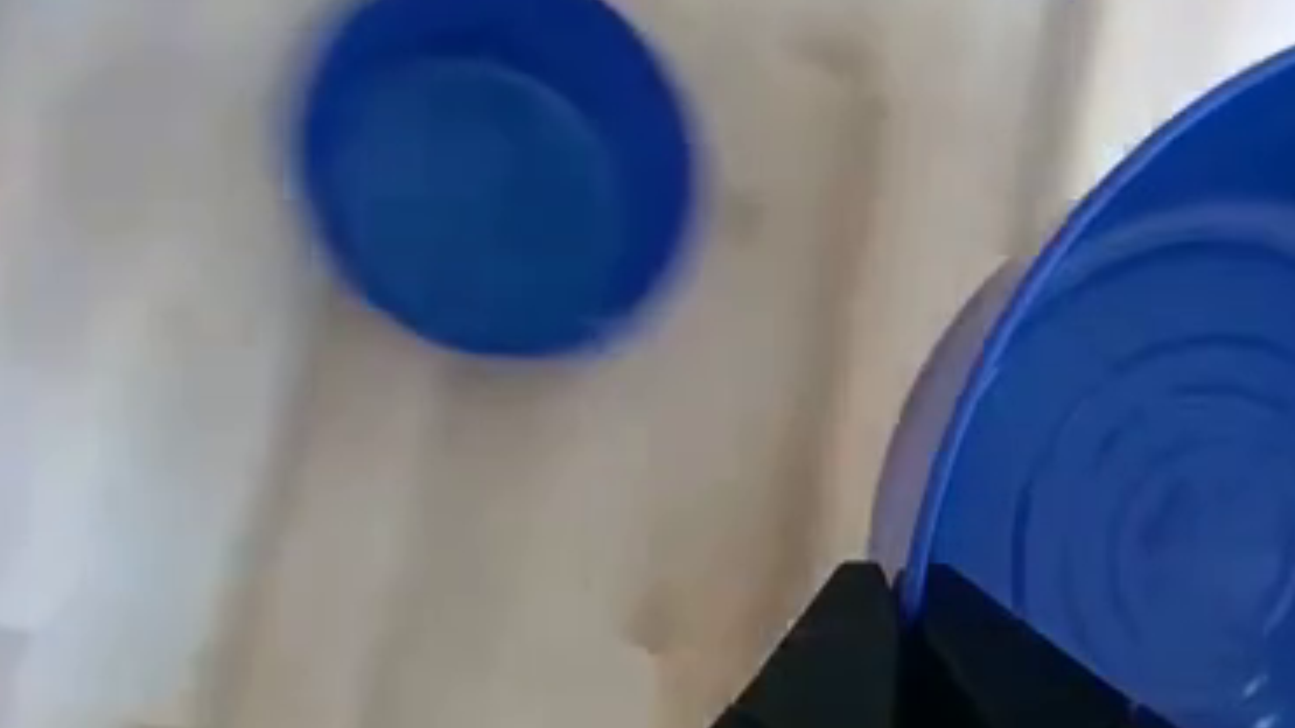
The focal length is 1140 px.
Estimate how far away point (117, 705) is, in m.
0.308
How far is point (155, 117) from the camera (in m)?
0.323
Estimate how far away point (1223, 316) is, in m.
0.147
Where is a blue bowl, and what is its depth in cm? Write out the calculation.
Pixel: (491, 138)
Opposite edges: (295, 155), (691, 155)
Span in the image = 691 − 295 = 396 px
True span ≈ 11.8 cm
Distance from the camera = focal length × true span ÷ span in the image = 1140 × 11.8 ÷ 396 = 34.0 cm
